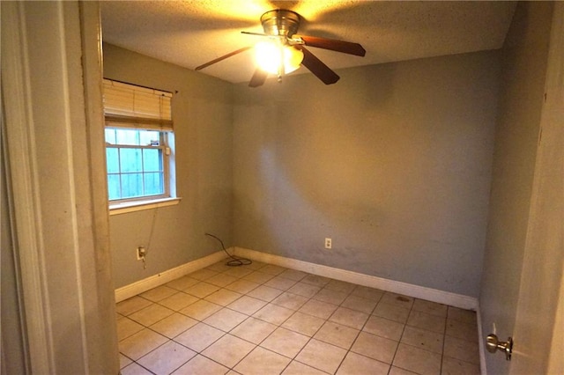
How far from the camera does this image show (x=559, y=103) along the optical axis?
61cm

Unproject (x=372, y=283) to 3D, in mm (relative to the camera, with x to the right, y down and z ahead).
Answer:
(984, 1051, 3098)

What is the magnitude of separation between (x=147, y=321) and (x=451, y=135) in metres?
3.15

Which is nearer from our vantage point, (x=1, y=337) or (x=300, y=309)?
(x=1, y=337)

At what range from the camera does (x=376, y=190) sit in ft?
9.80

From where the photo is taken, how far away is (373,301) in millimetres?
2805

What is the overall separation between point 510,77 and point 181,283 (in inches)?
134

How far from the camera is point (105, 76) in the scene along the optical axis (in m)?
2.48

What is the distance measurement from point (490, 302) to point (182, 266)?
2919 millimetres

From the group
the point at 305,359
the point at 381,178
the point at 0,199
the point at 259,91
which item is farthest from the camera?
the point at 259,91

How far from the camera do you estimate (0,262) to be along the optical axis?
422 mm

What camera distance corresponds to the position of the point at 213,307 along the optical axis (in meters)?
2.65

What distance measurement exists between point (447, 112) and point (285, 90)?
68.8 inches

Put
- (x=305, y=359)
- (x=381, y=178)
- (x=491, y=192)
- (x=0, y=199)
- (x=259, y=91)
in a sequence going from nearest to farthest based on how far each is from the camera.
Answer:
(x=0, y=199) < (x=305, y=359) < (x=491, y=192) < (x=381, y=178) < (x=259, y=91)

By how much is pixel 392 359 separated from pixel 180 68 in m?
3.34

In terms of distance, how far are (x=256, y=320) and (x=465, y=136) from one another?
2470mm

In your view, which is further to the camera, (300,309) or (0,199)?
(300,309)

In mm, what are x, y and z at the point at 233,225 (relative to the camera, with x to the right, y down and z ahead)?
(-672, 537, 3982)

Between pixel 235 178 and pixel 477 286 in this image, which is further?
pixel 235 178

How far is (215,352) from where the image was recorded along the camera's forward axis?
2045mm

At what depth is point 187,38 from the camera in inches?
92.3

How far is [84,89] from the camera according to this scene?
494 millimetres

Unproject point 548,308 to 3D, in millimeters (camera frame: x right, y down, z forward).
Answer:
(542, 246, 578)
